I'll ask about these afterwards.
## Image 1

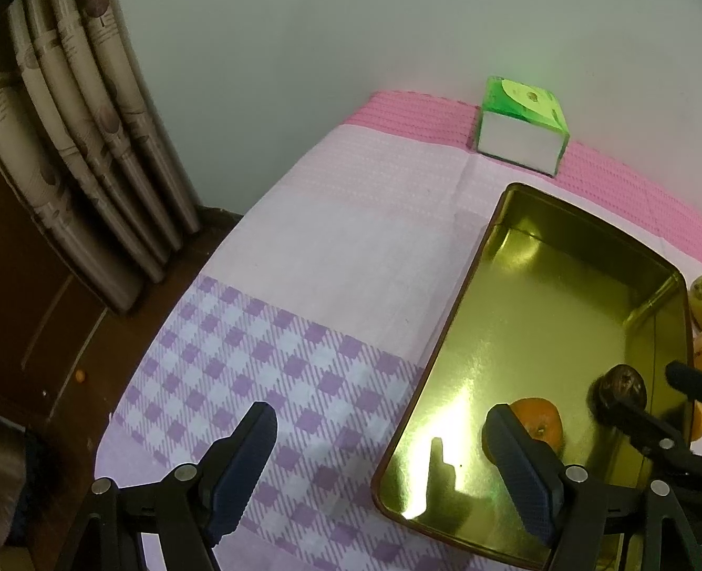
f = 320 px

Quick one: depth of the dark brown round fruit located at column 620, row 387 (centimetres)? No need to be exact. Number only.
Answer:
15
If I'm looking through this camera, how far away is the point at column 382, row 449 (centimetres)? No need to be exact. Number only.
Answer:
17
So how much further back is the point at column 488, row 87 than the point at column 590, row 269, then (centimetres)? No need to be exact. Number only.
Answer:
9
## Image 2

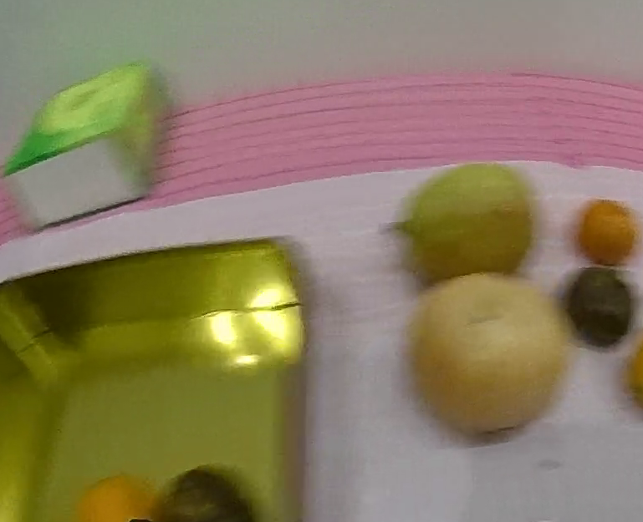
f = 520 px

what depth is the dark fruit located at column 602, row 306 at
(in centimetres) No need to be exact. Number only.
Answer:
21
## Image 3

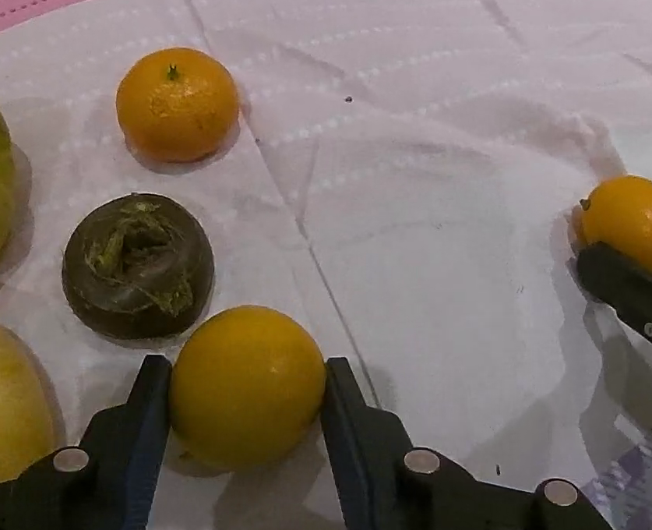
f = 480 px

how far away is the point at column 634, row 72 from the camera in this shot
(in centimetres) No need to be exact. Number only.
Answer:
21
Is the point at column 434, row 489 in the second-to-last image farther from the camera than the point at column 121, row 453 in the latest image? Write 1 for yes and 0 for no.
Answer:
1
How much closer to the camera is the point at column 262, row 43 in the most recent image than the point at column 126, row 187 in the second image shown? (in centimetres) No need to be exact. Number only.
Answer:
18
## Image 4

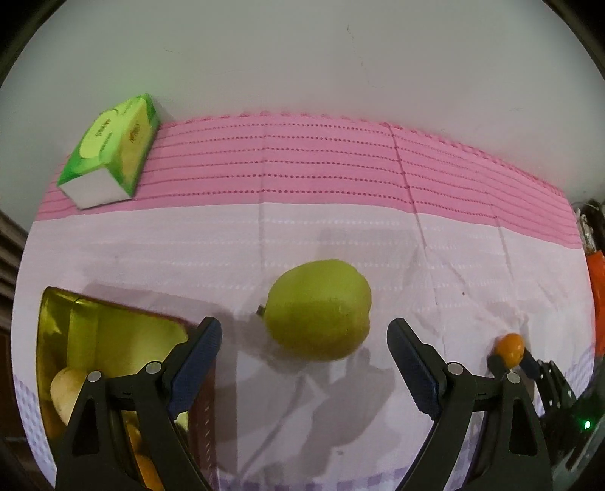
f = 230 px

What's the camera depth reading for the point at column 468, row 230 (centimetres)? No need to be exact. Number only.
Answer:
21
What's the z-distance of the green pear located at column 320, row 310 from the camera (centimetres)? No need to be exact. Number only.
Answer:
11
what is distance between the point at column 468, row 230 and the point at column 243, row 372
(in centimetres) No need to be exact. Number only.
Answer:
26
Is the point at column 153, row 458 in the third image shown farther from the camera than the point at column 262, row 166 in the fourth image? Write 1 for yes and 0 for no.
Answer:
0
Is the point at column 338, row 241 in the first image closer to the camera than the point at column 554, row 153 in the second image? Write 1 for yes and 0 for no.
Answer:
1
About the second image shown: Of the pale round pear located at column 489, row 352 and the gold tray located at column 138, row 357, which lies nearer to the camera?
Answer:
pale round pear
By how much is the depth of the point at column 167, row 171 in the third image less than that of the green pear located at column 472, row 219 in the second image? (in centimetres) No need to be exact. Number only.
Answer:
7
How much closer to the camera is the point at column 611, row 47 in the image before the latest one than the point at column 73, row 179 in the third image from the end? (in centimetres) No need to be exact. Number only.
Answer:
13
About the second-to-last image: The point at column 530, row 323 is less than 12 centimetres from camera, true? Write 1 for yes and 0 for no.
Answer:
0
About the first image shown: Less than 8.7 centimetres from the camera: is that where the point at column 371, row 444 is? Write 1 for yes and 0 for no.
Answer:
0
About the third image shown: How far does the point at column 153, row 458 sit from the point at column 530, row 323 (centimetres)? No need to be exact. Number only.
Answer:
12
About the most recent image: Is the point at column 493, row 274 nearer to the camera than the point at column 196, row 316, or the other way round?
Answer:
point at column 196, row 316
